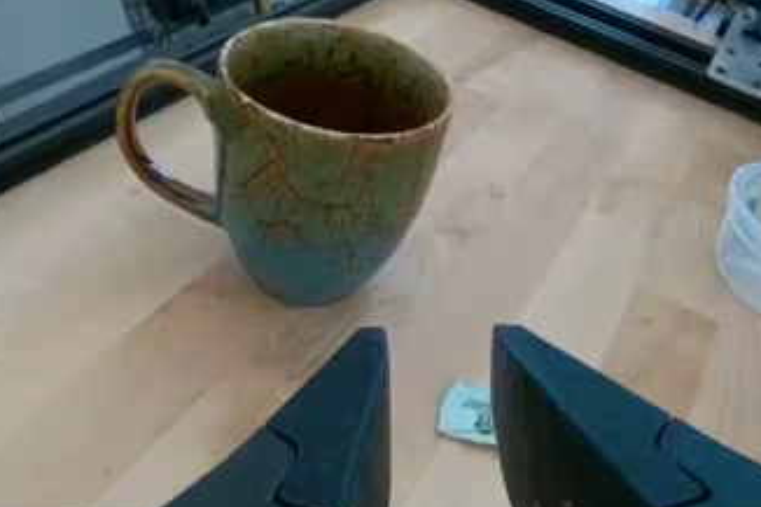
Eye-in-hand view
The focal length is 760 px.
[request] How far must the jaws travel forward to reach the level of the mug seen at (325, 101), in millimeters?
[reply] Looks like 282 mm.
[request] From the wrist camera, does the mug seen at (325, 101) show up left or right of the gripper?
[reply] My answer: left.
